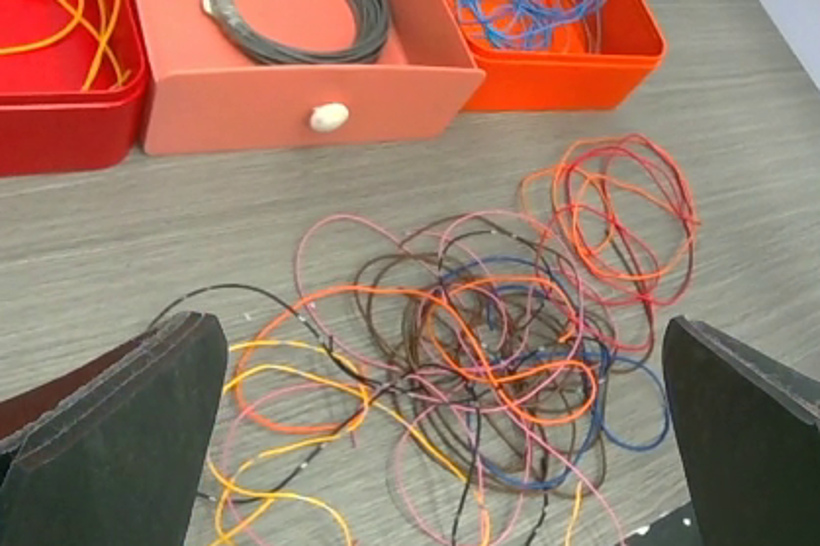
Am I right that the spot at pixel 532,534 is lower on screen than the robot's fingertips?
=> Yes.
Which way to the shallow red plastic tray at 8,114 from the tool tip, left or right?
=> Left for the shallow red plastic tray at 8,114.
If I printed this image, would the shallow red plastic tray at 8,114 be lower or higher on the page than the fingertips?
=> In the image, the shallow red plastic tray at 8,114 appears higher than the fingertips.
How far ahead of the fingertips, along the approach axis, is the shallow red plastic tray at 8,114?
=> Roughly 16.6 centimetres.
